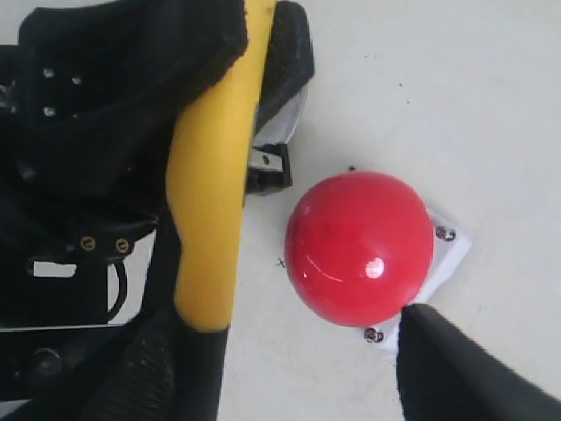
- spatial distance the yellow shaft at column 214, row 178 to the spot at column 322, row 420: 25.5cm.
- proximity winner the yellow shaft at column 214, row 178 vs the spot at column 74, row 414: The spot at column 74, row 414.
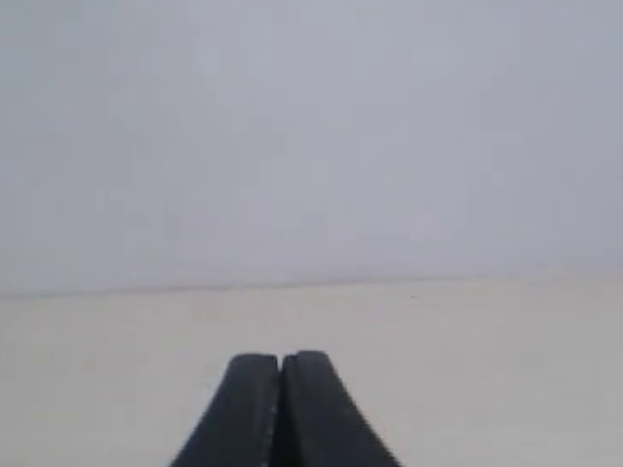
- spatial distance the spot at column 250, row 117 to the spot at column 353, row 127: 7.4cm.
